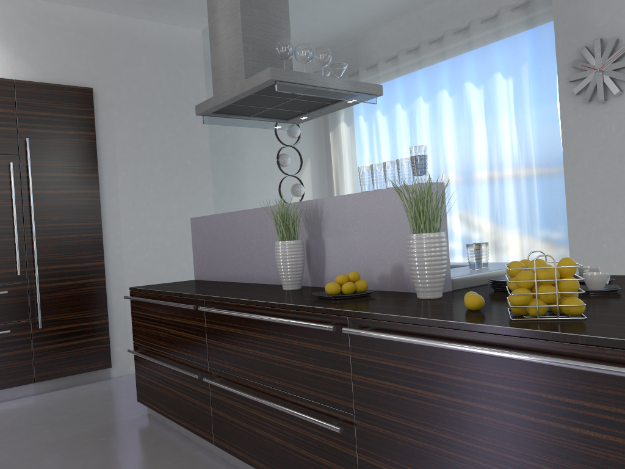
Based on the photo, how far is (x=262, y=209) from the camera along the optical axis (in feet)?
10.3

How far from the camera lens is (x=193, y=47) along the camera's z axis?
5291 mm

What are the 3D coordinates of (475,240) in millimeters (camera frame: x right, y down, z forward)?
(1657, 59, 5493)

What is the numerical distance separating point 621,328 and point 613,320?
10 centimetres

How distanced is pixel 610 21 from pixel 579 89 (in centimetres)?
54

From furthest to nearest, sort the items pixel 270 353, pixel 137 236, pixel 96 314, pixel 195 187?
1. pixel 195 187
2. pixel 137 236
3. pixel 96 314
4. pixel 270 353

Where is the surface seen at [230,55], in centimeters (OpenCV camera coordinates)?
(-52, -114, 346)

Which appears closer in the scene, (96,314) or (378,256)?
(378,256)

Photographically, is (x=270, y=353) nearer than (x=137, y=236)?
Yes

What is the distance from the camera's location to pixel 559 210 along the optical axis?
4.76 metres

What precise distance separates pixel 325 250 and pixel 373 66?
4355 mm

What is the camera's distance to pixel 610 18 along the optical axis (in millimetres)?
4280

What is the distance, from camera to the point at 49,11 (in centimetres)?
450

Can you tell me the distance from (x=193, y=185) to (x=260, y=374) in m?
3.21

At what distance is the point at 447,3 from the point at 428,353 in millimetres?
5048

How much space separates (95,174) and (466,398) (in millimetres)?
3974

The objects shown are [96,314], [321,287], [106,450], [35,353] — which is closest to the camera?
[321,287]

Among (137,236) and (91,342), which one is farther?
(137,236)

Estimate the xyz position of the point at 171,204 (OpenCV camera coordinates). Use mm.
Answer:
(-1326, -278, 5080)

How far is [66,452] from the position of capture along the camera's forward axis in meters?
3.02

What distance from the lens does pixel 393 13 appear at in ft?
19.7

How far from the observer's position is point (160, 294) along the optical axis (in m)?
3.22

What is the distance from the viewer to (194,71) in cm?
528
